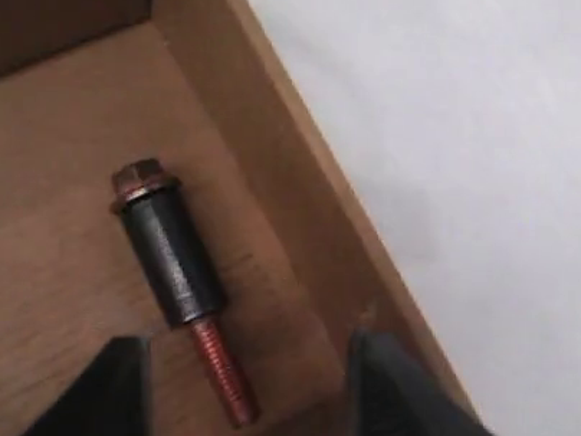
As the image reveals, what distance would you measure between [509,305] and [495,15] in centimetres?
9.3

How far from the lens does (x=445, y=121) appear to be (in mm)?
219

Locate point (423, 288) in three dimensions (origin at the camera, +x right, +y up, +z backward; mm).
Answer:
(37, -20, -204)

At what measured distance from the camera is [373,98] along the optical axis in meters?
0.213

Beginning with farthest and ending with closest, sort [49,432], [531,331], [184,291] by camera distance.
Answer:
[531,331], [184,291], [49,432]

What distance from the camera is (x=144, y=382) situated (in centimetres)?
10.6

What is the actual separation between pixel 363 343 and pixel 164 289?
3.13 inches

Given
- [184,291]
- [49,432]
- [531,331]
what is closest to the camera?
[49,432]

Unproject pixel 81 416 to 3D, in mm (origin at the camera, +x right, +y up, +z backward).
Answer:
(-26, -24, -88)

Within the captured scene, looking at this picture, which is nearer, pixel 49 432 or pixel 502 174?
pixel 49 432

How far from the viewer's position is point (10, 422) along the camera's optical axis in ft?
0.565

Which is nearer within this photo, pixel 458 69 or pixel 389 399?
pixel 389 399

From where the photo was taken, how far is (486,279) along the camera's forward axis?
0.211 metres

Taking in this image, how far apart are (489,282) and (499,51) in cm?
7.5

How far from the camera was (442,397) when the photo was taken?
9.5 centimetres

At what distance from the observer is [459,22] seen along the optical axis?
0.228 m

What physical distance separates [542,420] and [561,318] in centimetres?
3.0

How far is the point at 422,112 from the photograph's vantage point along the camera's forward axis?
0.217m

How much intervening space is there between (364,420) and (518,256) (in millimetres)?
125

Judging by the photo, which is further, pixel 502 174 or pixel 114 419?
pixel 502 174

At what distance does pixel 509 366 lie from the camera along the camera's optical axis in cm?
20.7

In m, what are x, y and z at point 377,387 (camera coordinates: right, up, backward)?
(0.012, -0.023, -0.099)
